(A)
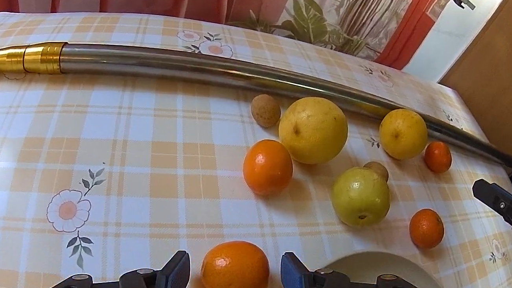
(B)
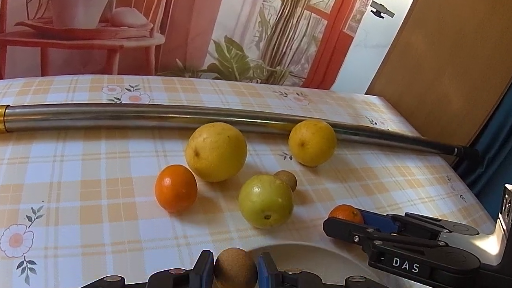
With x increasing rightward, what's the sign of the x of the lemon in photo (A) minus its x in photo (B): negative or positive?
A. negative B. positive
B

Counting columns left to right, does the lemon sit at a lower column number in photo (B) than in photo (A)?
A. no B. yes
B

